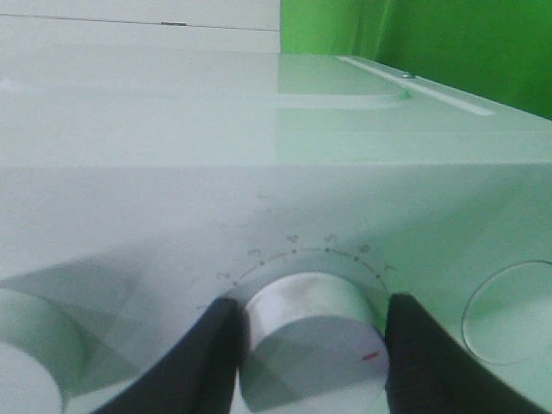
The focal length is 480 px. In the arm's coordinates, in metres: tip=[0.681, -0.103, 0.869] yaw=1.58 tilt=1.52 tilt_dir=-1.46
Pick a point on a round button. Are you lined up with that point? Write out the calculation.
Round button: at (522, 308)
Spot straight below the gripper: (308, 338)
Gap right in the image ≈ -0.007 m, ignoring height (the point only appears right of the landing spot because of the viewpoint)
Gap up in the image ≈ 0.002 m
Image right, in the arm's axes = (cos(yaw), sin(yaw)) = (cos(1.58), sin(1.58)) = (-0.009, 1.000)
Image up, in the arm's axes = (-sin(yaw), cos(yaw)) = (-1.000, -0.009)
Move = gap right · image right + gap up · image up = -0.007 · (-0.009, 1.000) + 0.002 · (-1.000, -0.009) = (-0.002, -0.007) m
Target = tip + move = (0.681, -0.103) + (-0.002, -0.007) = (0.679, -0.110) m
Distance to move = √((-0.002)² + (-0.007)²) = 0.007 m
Lined up (within 0.02 m)? 0.007 < 0.02, so yes
